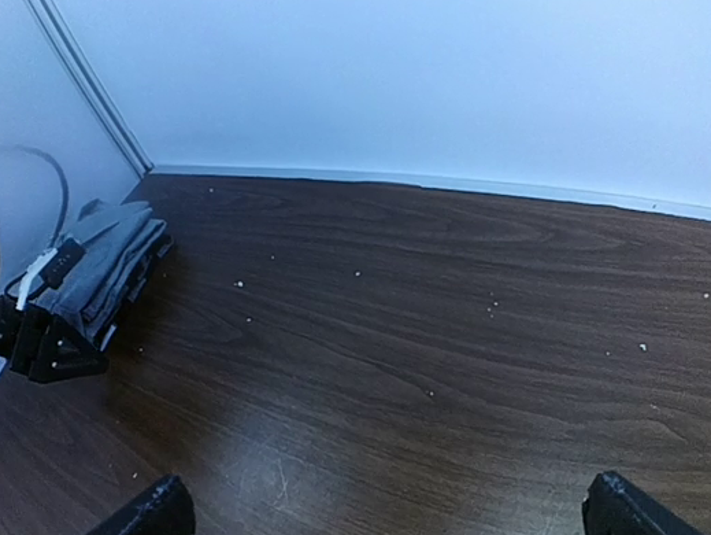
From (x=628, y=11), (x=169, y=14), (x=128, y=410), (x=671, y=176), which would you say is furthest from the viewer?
(x=169, y=14)

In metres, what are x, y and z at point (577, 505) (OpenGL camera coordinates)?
(0.154, -0.169, -0.272)

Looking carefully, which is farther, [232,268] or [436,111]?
[232,268]

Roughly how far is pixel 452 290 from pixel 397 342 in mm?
71

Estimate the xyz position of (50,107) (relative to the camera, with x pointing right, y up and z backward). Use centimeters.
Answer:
(-51.3, 26.1, -62.9)

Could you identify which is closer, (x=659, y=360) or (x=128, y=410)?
(x=659, y=360)

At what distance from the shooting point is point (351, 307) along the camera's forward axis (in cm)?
44.7

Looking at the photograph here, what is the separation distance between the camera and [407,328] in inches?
16.28

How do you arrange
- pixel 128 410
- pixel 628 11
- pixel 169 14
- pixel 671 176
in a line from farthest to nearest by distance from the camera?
1. pixel 169 14
2. pixel 128 410
3. pixel 671 176
4. pixel 628 11

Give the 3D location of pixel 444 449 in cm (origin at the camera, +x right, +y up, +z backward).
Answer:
(6.7, -13.9, -33.3)

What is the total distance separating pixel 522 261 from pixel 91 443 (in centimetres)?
49.0

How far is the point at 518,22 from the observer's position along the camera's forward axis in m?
0.360

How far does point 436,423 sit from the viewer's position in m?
0.349

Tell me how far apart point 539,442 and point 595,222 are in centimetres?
23.3

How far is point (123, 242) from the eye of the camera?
1.766 feet

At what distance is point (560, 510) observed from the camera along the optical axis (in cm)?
27.4

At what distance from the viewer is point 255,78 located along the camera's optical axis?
0.545 m

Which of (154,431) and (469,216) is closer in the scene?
(154,431)

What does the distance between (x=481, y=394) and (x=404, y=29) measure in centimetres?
34.6

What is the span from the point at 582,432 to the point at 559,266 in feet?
0.530

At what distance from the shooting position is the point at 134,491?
1.240 feet

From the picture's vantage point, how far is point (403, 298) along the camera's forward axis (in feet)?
1.429

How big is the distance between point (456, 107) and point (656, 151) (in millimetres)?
216
